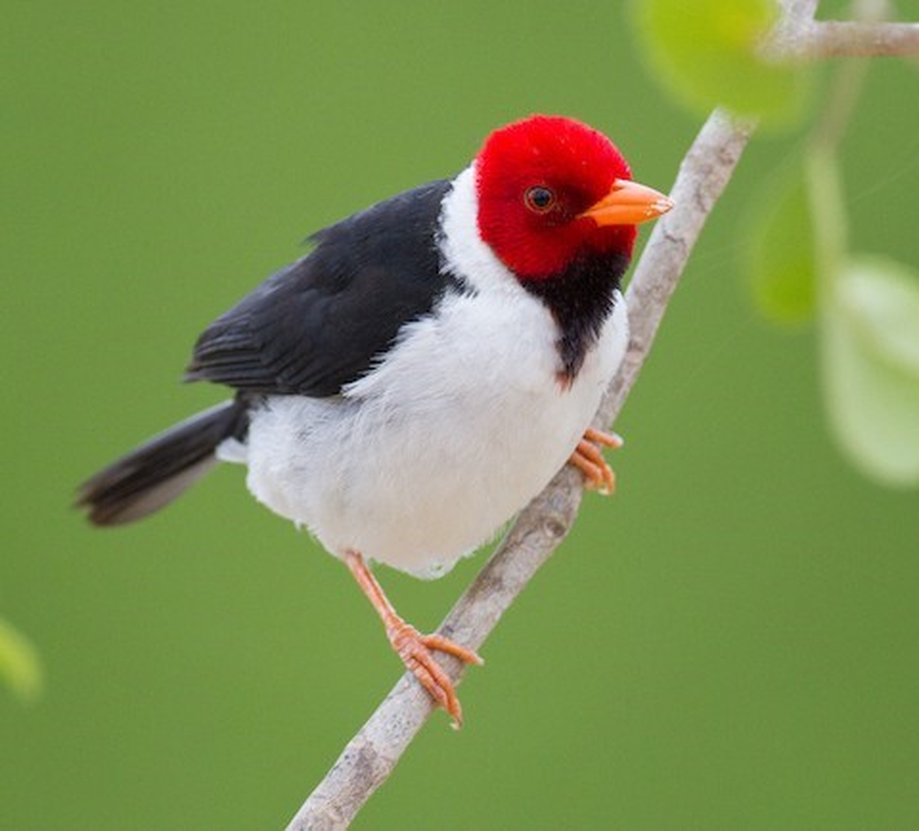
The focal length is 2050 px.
Which of pixel (521, 406) or pixel (747, 25) is the shorter distance from the camera?
pixel (747, 25)
Say the depth of the bird. Answer in m. No need to be exact. Leave out the unit.
0.42
Camera distance of pixel (324, 466), in m? No need to be exact. Leave out the unit.
0.45
Pixel (481, 334) is how far from the camera, in m? No need to be exact. Leave out the unit.
0.41
how far between the bird at (422, 368) and pixel (747, 25)
Answer in m. No need to be exact. Leave out the unit.
0.23
Distance from pixel (324, 466) to pixel (521, 406), in m? No need to be exact. Leave out the unit.
0.06
